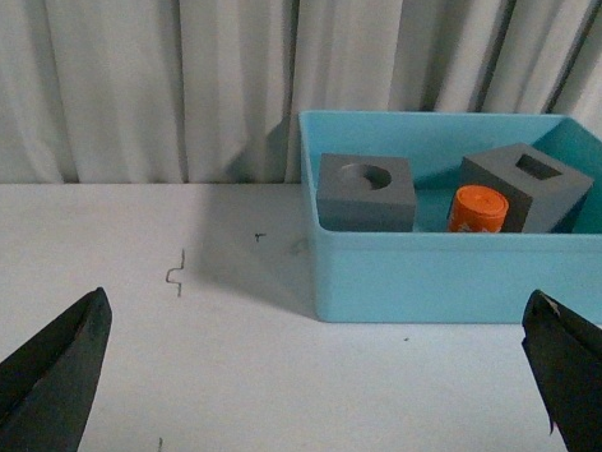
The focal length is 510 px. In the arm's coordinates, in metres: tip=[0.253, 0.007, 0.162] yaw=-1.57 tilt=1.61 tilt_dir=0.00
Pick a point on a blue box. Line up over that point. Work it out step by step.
Blue box: at (464, 277)
Going straight down, the gripper lands: below the image
Error right in the image ≈ 0.163 m
Error up in the image ≈ 0.246 m
Image right, in the arm's axes = (cos(yaw), sin(yaw)) = (cos(-1.57), sin(-1.57)) = (0.001, -1.000)
Image up, in the arm's axes = (-sin(yaw), cos(yaw)) = (1.000, 0.001)
Move = error right * image right + error up * image up = 0.163 * (0.001, -1.000) + 0.246 * (1.000, 0.001) = (0.246, -0.163) m
Target = tip + move = (0.253, 0.007) + (0.246, -0.163) = (0.499, -0.156) m
Distance to move = sqrt(0.246^2 + (-0.163)^2) = 0.295 m
Lined up already (within 0.02 m)? 0.295 >= 0.02, so no
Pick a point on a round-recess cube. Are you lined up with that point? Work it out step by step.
Round-recess cube: at (365, 195)
Going straight down, the gripper lands: below the image
Error right in the image ≈ 0.091 m
Error up in the image ≈ 0.314 m
Image right, in the arm's axes = (cos(yaw), sin(yaw)) = (cos(-1.57), sin(-1.57)) = (0.001, -1.000)
Image up, in the arm's axes = (-sin(yaw), cos(yaw)) = (1.000, 0.001)
Move = error right * image right + error up * image up = 0.091 * (0.001, -1.000) + 0.314 * (1.000, 0.001) = (0.314, -0.091) m
Target = tip + move = (0.253, 0.007) + (0.314, -0.091) = (0.567, -0.084) m
Distance to move = sqrt(0.314^2 + (-0.091)^2) = 0.327 m
Lined up (within 0.02 m)? 0.327 >= 0.02, so no
